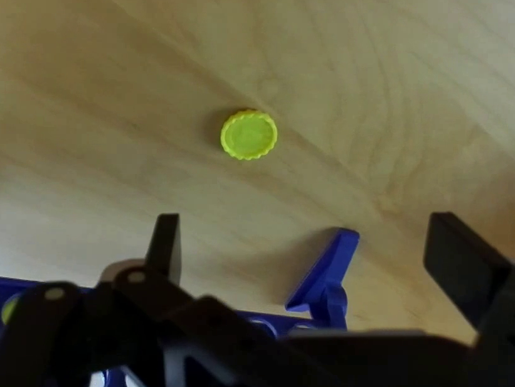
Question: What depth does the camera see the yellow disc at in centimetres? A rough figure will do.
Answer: 26 centimetres.

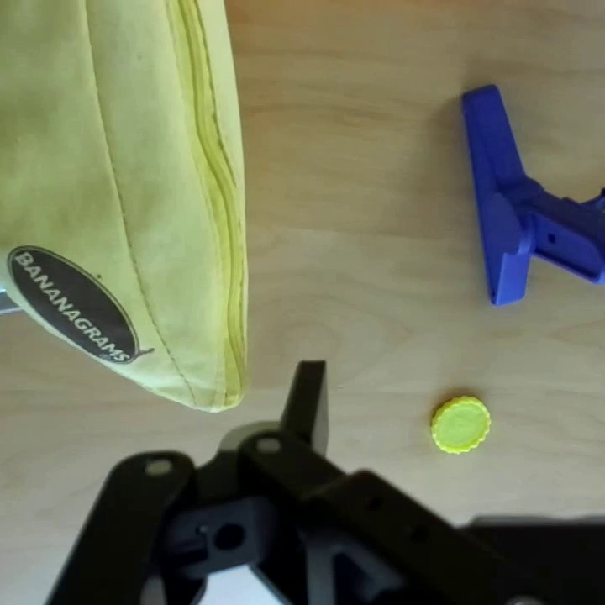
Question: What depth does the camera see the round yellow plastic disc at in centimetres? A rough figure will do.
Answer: 32 centimetres.

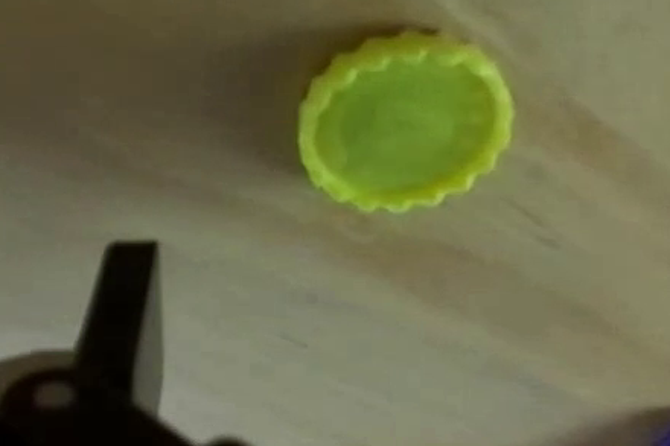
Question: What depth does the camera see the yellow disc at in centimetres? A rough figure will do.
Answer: 17 centimetres.

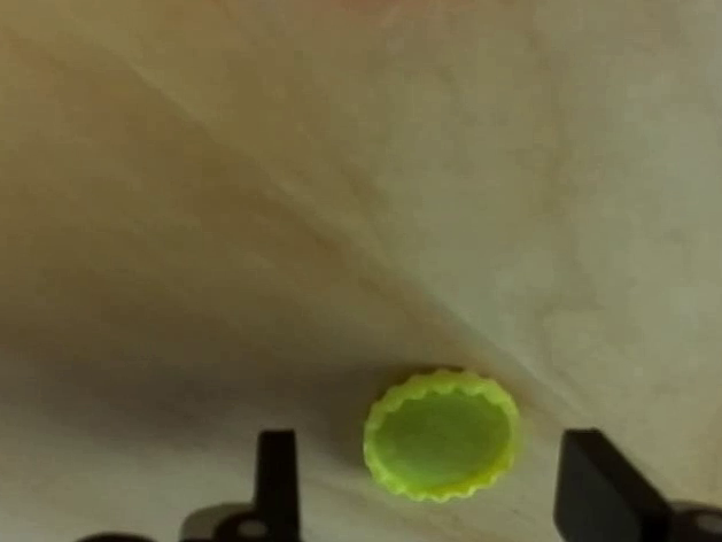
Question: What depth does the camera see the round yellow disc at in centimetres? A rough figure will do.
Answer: 17 centimetres.

